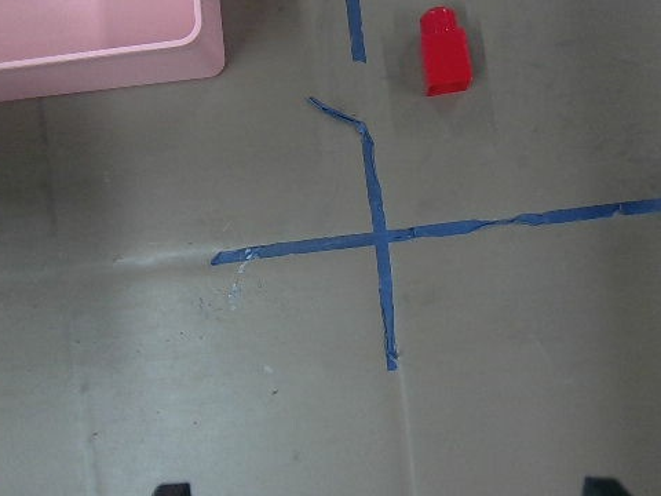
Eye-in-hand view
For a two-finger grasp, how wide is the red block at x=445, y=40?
around 3.3 centimeters
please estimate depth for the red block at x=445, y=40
around 45.2 centimeters
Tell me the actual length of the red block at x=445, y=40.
around 6.0 centimeters
